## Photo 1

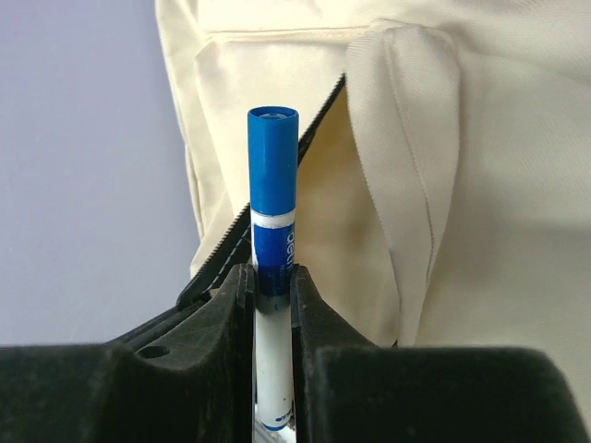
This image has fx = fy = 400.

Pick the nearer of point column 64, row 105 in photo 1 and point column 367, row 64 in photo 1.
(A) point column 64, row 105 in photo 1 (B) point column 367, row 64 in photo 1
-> (B)
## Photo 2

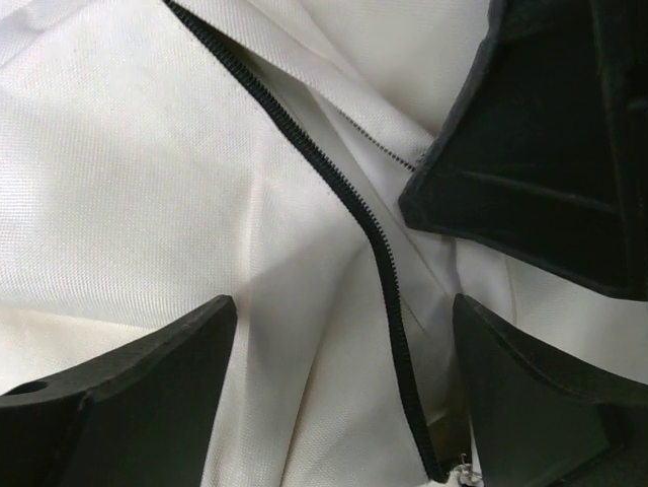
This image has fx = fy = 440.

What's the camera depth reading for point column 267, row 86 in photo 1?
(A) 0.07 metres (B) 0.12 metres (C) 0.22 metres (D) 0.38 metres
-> (C)
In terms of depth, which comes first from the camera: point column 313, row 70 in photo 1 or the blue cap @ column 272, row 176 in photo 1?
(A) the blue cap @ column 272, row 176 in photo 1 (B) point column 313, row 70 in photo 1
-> (A)
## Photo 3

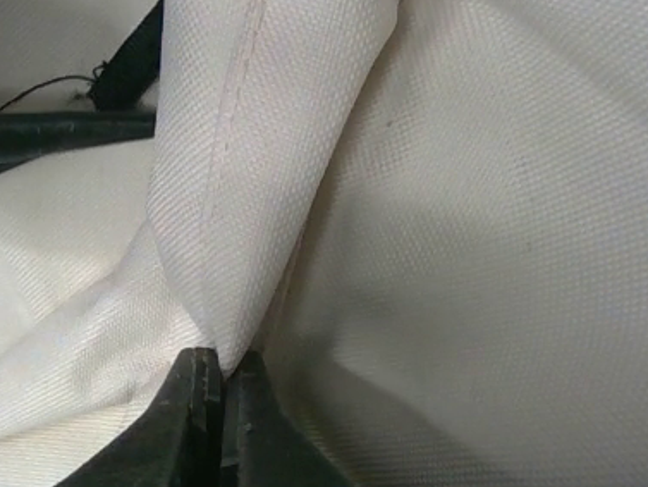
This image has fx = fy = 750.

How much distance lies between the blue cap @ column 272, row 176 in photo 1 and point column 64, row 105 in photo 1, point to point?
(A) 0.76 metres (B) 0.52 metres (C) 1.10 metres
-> (B)
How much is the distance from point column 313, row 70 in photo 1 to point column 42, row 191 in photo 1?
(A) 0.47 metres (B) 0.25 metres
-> (A)
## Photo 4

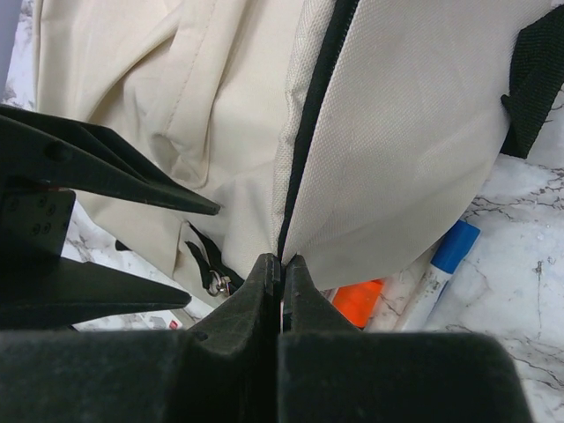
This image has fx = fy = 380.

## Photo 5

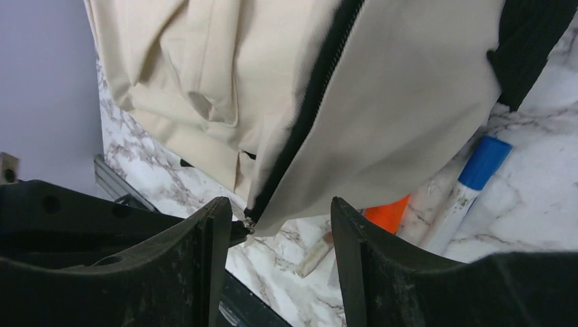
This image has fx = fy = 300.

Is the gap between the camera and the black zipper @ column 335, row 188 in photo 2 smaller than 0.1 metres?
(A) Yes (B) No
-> (B)
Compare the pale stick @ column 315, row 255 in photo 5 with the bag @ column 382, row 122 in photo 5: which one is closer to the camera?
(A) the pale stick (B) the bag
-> (B)
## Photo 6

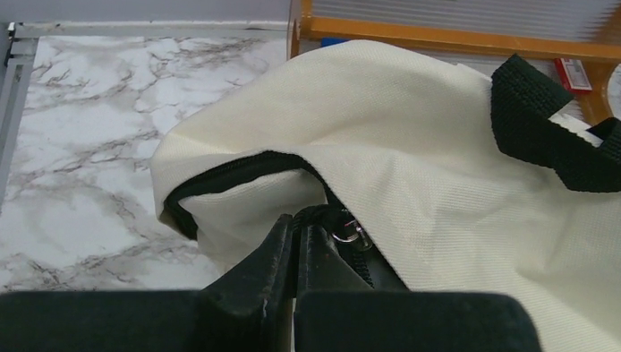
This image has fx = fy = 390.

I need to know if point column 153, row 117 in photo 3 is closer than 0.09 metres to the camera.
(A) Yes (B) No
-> (B)
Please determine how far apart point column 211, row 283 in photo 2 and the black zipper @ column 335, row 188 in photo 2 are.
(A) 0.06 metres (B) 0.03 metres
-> (A)
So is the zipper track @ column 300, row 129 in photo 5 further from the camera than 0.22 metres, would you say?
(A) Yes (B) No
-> (B)
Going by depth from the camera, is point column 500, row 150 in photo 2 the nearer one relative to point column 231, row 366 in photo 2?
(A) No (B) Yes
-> (B)
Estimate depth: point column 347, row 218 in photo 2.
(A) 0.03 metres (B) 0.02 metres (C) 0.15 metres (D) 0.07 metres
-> (C)
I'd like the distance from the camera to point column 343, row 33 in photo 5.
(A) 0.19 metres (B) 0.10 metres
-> (B)
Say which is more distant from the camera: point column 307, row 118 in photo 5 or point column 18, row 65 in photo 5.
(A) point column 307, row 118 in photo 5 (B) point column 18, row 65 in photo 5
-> (B)
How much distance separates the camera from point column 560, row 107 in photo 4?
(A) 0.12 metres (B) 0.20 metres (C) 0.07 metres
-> (B)
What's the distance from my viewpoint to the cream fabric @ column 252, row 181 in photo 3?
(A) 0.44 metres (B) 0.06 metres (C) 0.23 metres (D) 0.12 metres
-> (D)
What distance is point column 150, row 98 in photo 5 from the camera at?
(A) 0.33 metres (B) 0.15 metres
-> (A)
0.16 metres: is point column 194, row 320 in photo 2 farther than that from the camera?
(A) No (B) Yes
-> (A)
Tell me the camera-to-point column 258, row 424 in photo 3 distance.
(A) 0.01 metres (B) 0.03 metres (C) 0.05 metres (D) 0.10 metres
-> (D)
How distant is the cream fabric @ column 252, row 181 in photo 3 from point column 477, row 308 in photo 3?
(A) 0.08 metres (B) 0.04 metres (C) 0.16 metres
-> (B)
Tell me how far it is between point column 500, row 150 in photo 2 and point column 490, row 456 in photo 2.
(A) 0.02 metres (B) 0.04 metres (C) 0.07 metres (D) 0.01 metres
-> (C)
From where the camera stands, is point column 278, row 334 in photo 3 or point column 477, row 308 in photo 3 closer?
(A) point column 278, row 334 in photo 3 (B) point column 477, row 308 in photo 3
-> (B)
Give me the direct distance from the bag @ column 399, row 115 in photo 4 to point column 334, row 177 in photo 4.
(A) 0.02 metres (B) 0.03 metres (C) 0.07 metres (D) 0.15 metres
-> (B)
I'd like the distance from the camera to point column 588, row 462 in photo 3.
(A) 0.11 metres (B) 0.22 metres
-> (A)
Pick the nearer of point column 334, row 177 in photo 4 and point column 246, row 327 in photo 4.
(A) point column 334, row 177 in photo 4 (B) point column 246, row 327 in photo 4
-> (B)
